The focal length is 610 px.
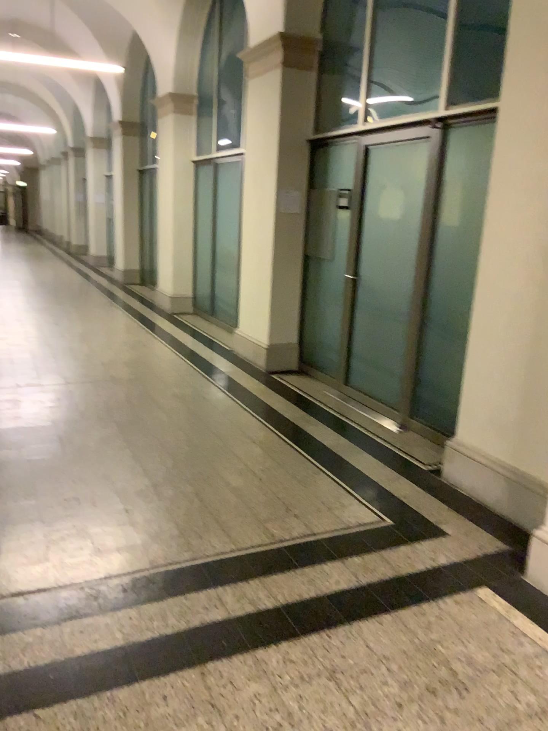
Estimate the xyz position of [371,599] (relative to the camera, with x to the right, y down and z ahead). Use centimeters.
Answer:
(40, 98, 248)

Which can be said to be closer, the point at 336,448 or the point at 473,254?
the point at 473,254

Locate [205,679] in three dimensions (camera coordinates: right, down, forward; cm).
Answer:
(-22, 107, 203)

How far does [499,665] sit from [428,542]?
0.83 metres

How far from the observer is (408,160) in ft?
14.3

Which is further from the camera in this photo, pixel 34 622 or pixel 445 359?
pixel 445 359

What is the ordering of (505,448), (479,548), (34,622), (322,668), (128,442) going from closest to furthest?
(322,668)
(34,622)
(479,548)
(505,448)
(128,442)

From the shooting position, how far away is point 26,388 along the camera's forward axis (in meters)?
4.99

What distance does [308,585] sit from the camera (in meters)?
2.56

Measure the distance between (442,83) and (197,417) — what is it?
2865 mm

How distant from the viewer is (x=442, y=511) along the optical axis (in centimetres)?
330

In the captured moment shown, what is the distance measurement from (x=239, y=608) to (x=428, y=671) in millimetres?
732

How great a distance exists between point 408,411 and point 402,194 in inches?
62.8

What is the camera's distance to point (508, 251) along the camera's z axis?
3.16 m

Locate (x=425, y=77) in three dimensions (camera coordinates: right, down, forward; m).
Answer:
(1.03, -1.90, 4.13)

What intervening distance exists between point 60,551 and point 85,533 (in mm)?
172

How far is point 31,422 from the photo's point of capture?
430cm

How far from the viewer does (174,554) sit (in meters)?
2.77

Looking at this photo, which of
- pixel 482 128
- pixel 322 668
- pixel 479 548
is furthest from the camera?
pixel 482 128

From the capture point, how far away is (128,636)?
7.29 feet

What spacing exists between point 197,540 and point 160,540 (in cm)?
17

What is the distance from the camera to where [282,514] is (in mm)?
3172
